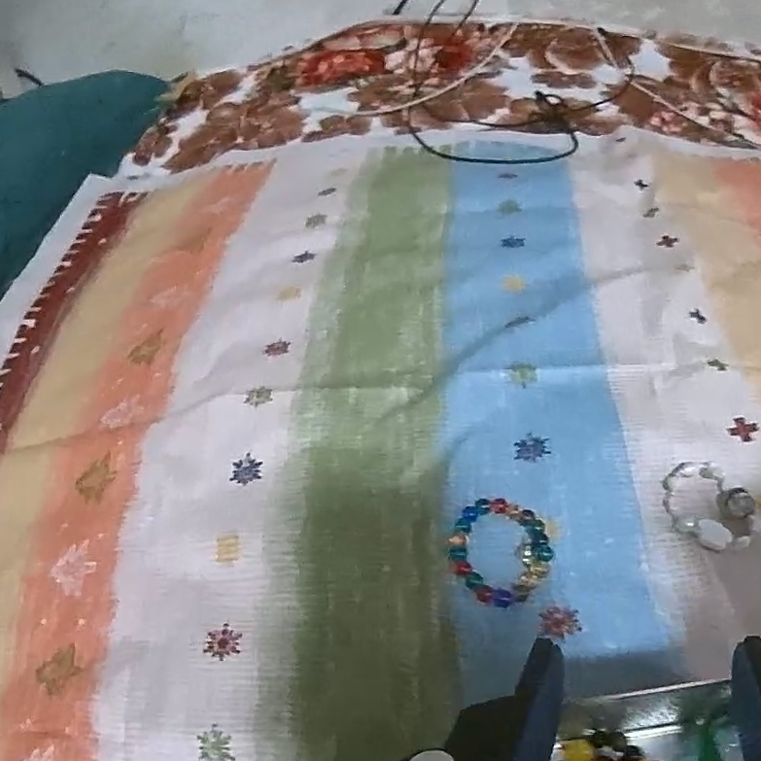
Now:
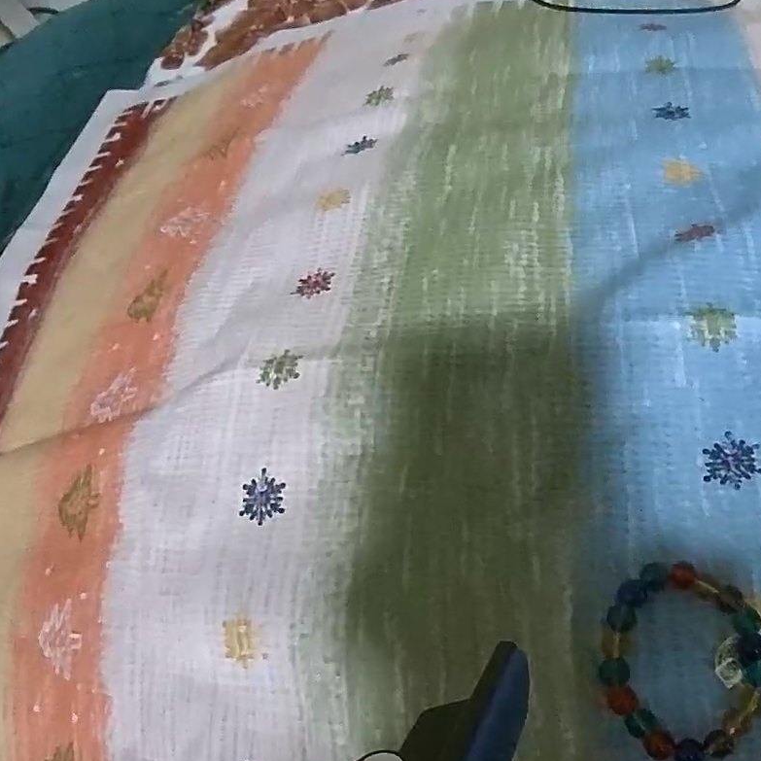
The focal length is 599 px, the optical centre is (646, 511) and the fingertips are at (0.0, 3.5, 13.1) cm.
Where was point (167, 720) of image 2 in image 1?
[163, 610]
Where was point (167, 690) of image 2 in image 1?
[166, 590]
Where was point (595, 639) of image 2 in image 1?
[448, 537]
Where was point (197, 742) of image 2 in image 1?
[186, 619]
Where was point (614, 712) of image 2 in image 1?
[459, 575]
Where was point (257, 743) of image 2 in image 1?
[231, 612]
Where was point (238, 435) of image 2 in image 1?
[230, 434]
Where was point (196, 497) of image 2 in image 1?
[200, 468]
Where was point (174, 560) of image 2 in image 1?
[182, 506]
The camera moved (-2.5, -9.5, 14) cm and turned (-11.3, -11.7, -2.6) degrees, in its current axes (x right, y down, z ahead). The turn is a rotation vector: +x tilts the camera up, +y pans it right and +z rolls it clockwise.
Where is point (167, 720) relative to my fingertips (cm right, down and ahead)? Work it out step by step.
Match in image 1: (163, 610)
Lens distortion: too large to triangulate
Depth ≈ 16.6 cm
Right of the camera ≈ -18.6 cm
Down from the camera ≈ 8.1 cm
Offset = (right, down, depth) − fingertips = (-18.6, 8.1, 16.6) − (0.0, 3.5, 13.1) = (-18.6, 4.6, 3.5) cm
Between the fingers? no
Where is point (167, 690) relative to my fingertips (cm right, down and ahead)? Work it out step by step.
Match in image 1: (166, 590)
Lens distortion: too large to triangulate
Depth ≈ 17.1 cm
Right of the camera ≈ -18.8 cm
Down from the camera ≈ 7.0 cm
Offset = (right, down, depth) − fingertips = (-18.8, 7.0, 17.1) − (0.0, 3.5, 13.1) = (-18.8, 3.5, 4.0) cm
Between the fingers? no
